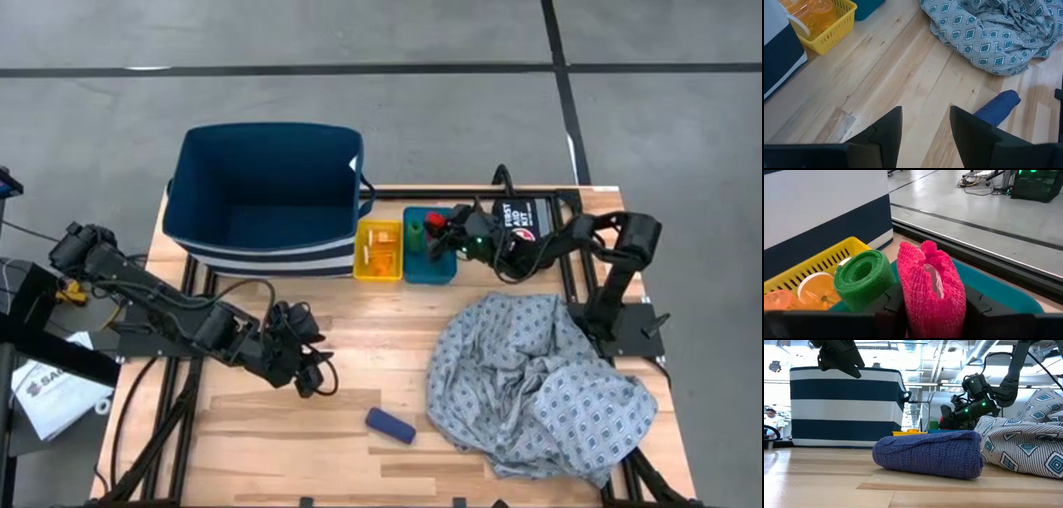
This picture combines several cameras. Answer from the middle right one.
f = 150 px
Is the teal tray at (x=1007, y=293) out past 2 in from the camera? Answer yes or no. Yes.
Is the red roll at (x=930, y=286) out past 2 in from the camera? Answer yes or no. Yes.
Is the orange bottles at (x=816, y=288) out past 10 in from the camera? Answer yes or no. No.
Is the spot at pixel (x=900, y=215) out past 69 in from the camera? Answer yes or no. Yes.
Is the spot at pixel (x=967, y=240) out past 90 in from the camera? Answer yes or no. No.
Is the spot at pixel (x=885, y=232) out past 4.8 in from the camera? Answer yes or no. Yes.
